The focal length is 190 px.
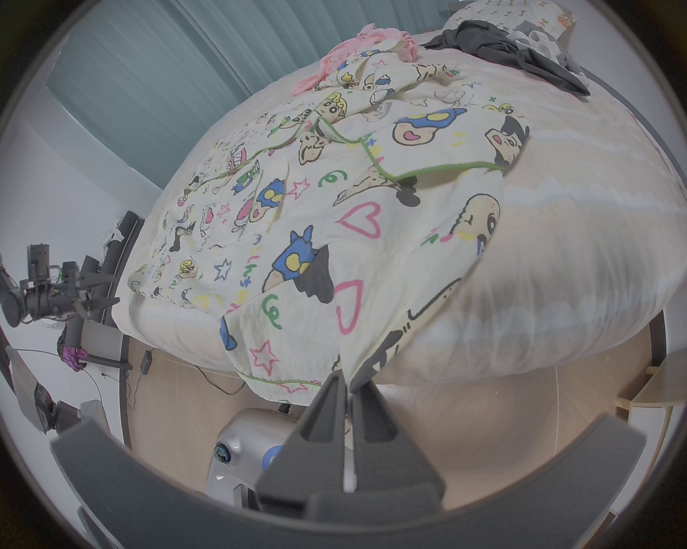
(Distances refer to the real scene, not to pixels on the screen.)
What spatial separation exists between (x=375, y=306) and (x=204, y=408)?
1010mm

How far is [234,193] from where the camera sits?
0.20m

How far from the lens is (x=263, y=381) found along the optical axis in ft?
0.38

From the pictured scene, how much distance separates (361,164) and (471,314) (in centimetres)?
11.9

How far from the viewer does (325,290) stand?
0.319ft

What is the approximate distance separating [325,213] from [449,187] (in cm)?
7.9

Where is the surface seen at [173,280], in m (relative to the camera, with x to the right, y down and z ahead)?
(-0.217, 0.007, 0.183)

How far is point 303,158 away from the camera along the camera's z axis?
0.502 feet

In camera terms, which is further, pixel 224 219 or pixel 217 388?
pixel 217 388

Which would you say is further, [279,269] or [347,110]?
[347,110]

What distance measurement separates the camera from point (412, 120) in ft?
0.33

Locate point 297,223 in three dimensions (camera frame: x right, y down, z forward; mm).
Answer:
(-32, -36, 126)

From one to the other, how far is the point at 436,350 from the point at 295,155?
19.8cm

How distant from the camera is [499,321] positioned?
0.07 meters

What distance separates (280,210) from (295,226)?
1.21 inches

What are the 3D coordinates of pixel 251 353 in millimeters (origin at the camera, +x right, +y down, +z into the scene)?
(-63, 54, 113)

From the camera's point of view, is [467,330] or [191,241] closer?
[467,330]

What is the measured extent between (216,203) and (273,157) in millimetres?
104

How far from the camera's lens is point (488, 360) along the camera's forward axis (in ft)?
0.26

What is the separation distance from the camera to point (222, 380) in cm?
62.3

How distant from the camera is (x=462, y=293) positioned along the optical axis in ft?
0.25

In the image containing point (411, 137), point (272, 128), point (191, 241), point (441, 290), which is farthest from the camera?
point (272, 128)

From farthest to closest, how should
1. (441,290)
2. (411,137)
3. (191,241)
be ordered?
(191,241), (411,137), (441,290)
